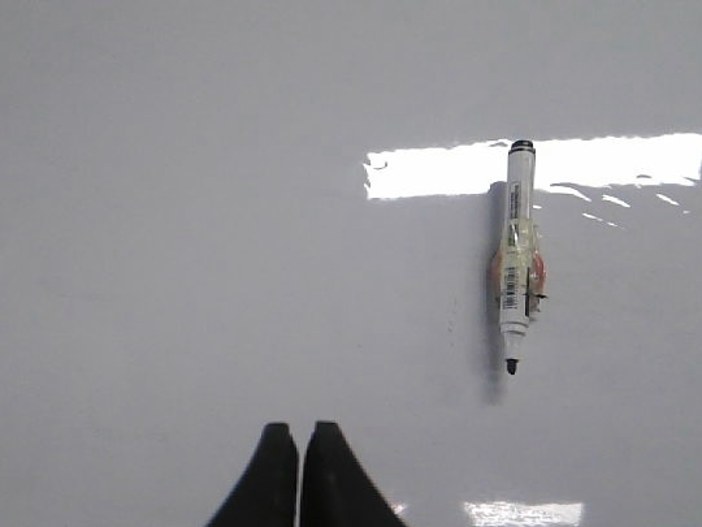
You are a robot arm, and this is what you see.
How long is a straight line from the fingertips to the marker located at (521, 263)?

The fingertips are 262 millimetres from the marker located at (521, 263).

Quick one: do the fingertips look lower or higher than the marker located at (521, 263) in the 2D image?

The fingertips are lower in the 2D image.

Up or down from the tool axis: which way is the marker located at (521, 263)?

In gripper coordinates, the vertical direction toward the marker located at (521, 263) is down.

